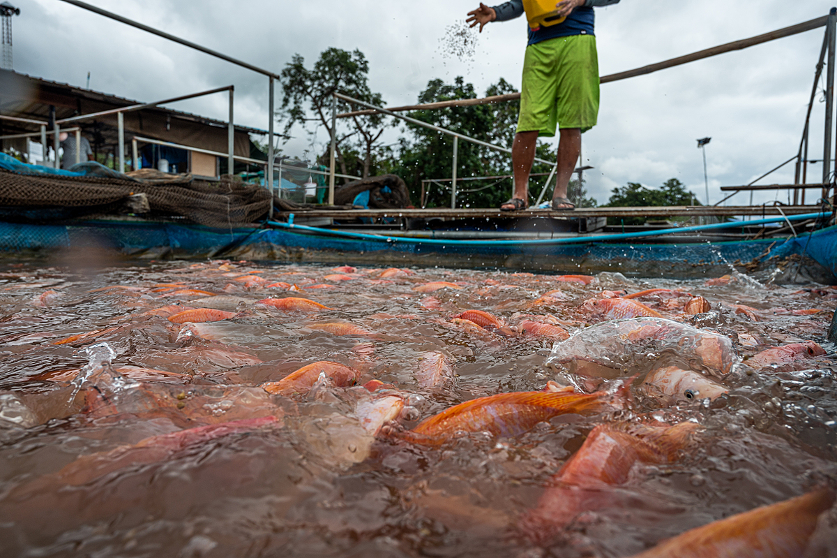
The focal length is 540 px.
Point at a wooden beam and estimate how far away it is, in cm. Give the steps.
Position in the image: (543, 214)
Edges: (275, 214), (815, 209)
Size in pixels = √((815 − 275)² + (214 − 209)²) = 540 px
True size ≈ 293.5 cm
Depth = focal length × true size ÷ size in pixels = 540 × 293.5 ÷ 540 = 293.5 cm
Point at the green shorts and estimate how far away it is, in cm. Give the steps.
Position in the image: (560, 85)
Edges: (544, 135), (576, 35)
Size in pixels = √((576 − 544)² + (135 − 35)²) = 105 px
True size ≈ 48.6 cm
Depth = focal length × true size ÷ size in pixels = 540 × 48.6 ÷ 105 = 249.9 cm
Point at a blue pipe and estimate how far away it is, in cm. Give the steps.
Position in the image: (531, 241)
Edges: (272, 225), (820, 212)
Size in pixels = √((820 − 272)² + (225 − 212)²) = 548 px
True size ≈ 289.9 cm
Depth = focal length × true size ÷ size in pixels = 540 × 289.9 ÷ 548 = 285.7 cm
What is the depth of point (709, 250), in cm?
246.5
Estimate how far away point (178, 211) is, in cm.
302.4
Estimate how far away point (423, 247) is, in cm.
296.9
